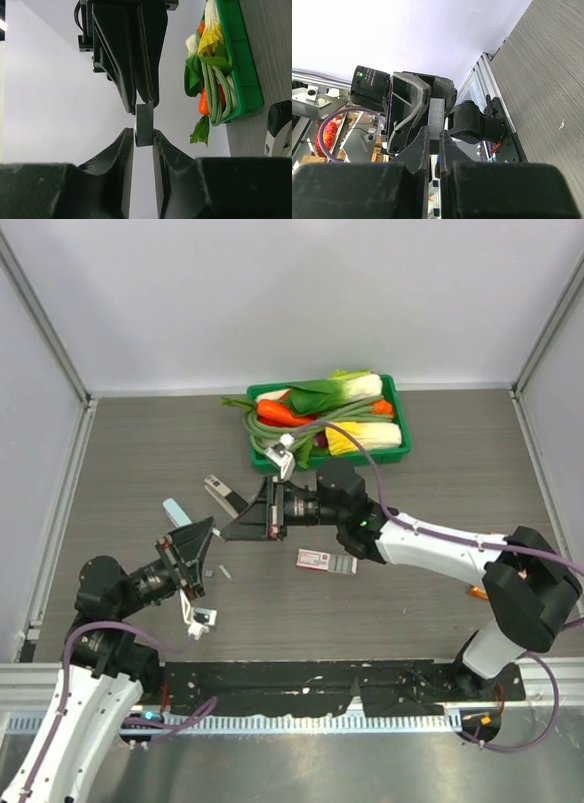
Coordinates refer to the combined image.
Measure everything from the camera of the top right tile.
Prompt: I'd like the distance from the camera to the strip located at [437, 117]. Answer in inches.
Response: Around 6.1 in

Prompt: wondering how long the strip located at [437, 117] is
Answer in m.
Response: Around 0.036 m

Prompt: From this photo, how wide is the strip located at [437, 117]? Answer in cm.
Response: Around 1.3 cm

